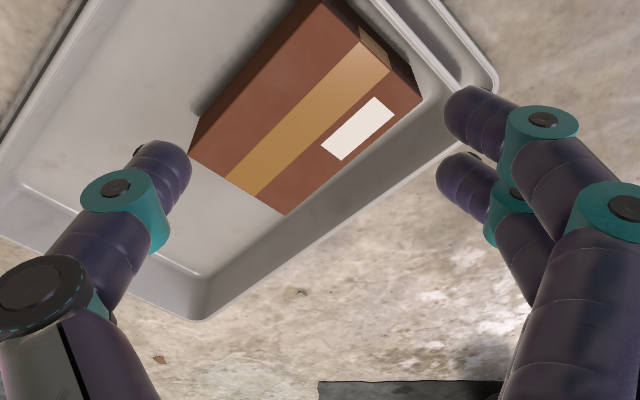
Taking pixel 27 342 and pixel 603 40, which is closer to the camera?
pixel 27 342

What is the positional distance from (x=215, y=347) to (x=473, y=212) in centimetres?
68.3

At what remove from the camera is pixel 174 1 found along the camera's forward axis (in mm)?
354

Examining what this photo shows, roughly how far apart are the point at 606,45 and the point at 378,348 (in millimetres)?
531

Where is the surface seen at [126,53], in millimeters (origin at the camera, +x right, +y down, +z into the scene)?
(-167, -126, 382)

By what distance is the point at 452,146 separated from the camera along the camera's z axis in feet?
1.250

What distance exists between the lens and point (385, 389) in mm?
820

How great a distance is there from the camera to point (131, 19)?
363 millimetres

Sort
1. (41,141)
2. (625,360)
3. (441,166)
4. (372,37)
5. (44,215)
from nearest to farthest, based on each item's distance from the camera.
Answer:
(625,360) < (441,166) < (372,37) < (41,141) < (44,215)

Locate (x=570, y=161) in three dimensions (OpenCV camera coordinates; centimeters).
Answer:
(4.5, -0.7, 8.0)

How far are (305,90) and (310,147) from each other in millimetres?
53

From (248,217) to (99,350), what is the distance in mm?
451

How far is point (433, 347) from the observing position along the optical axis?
72.7cm

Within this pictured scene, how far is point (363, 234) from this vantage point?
54.5cm

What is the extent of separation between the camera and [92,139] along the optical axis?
441 mm

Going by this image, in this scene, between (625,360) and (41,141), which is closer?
(625,360)

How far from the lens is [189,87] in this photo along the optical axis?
1.327 ft

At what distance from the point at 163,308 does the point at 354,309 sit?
0.880 ft

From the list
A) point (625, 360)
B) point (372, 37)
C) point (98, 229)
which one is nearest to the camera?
point (625, 360)

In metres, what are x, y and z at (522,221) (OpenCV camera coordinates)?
(0.044, 0.005, 0.097)

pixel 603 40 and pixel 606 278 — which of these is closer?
pixel 606 278

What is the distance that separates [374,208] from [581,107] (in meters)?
0.231

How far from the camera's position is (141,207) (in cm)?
9.7
